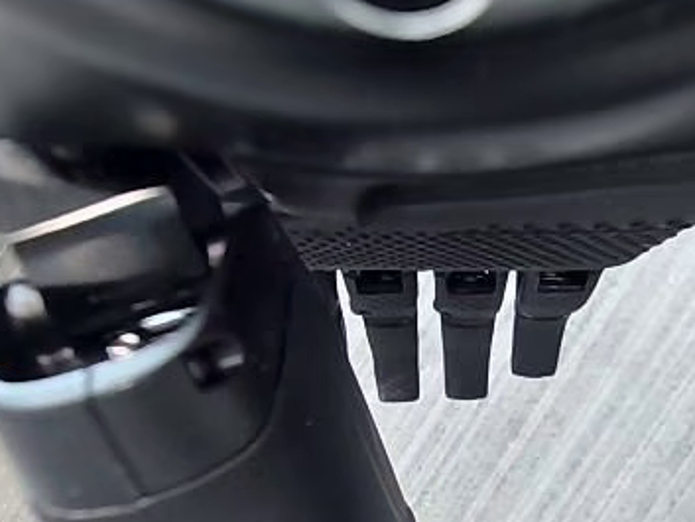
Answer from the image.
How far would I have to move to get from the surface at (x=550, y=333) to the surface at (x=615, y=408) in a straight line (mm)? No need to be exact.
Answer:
My estimate is 501 mm.
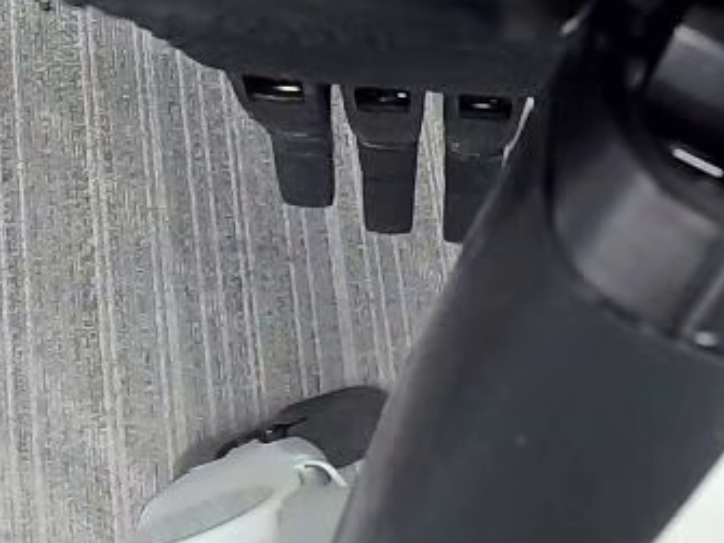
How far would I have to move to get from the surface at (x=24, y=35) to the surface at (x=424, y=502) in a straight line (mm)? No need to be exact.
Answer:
My estimate is 698 mm.
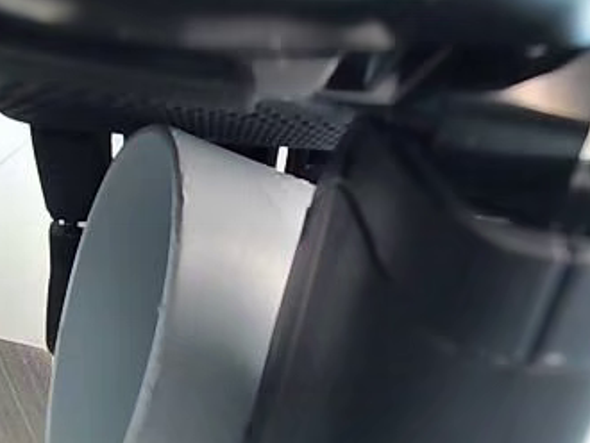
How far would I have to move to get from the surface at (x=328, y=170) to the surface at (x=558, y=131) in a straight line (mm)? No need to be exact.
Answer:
My estimate is 25 mm.
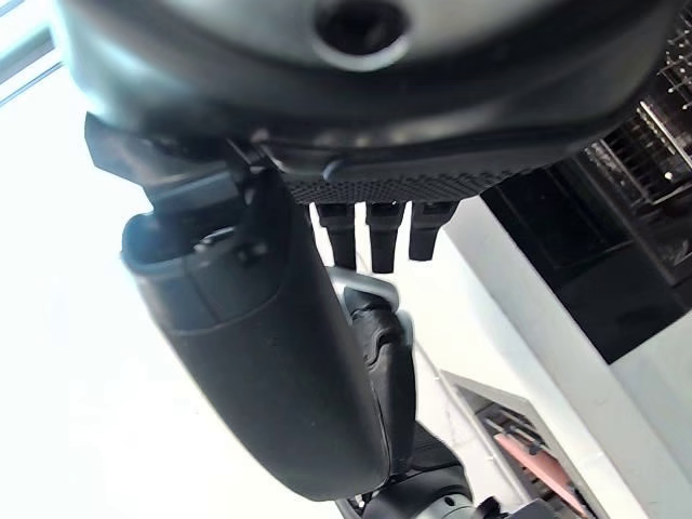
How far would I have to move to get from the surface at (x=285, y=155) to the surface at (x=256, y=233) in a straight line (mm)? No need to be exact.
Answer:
My estimate is 13 mm.
